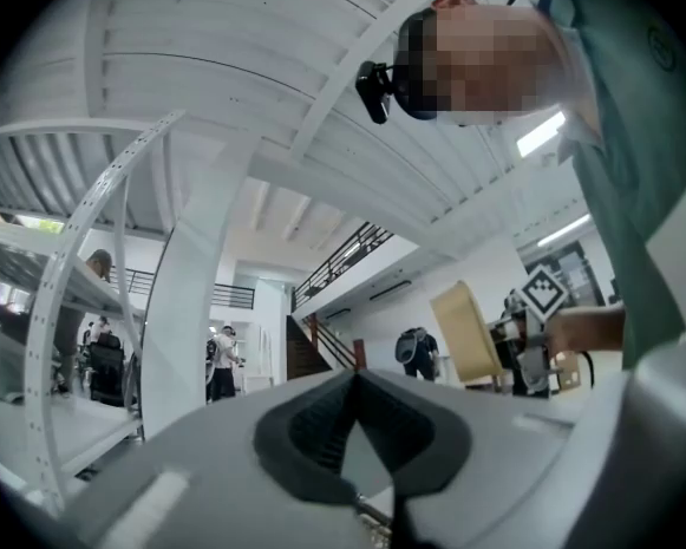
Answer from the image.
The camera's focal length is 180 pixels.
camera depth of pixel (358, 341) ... 10.6 ft
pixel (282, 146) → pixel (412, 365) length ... 9.7 ft
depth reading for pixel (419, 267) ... 11.9 ft
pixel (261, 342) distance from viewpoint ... 10.6 ft
